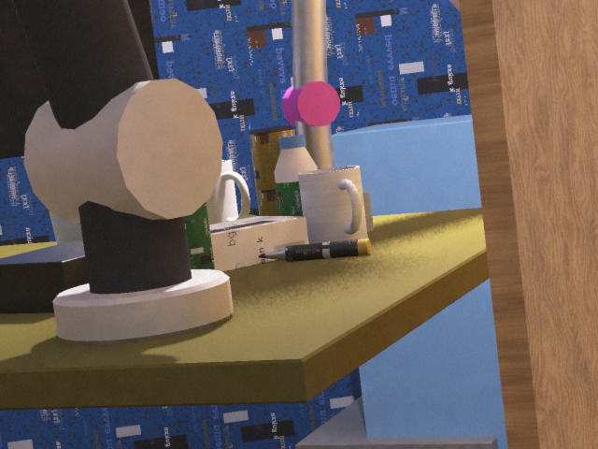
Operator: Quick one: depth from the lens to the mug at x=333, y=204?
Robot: about 1.48 meters
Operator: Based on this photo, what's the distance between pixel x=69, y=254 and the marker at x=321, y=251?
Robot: about 0.26 meters
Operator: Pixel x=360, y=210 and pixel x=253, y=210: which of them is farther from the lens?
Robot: pixel x=253, y=210
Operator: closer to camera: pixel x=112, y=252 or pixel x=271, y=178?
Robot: pixel x=112, y=252
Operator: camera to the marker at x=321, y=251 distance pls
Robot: about 1.40 meters
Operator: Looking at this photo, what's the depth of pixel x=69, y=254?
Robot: about 1.30 meters
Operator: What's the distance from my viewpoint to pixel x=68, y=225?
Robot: about 1.63 meters
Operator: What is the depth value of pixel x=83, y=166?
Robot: about 1.06 meters
